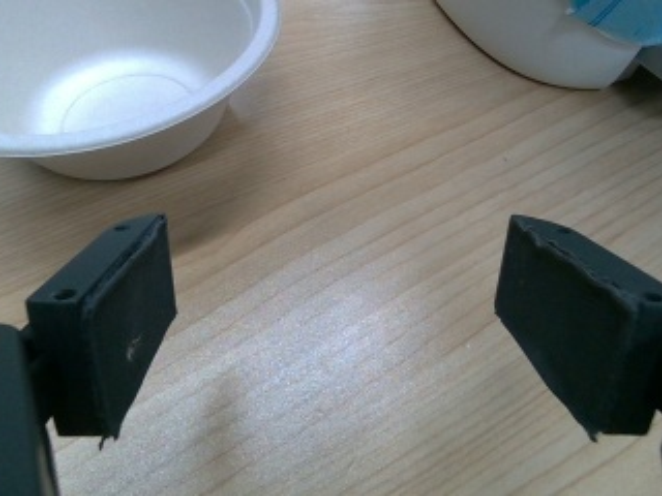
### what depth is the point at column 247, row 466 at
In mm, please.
120 mm

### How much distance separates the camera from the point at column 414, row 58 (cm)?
22.0 cm

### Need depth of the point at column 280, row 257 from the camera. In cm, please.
15.6 cm

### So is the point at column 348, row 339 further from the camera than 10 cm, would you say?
yes

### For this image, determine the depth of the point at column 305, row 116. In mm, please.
195 mm

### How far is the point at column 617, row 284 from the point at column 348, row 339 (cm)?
8.1 cm

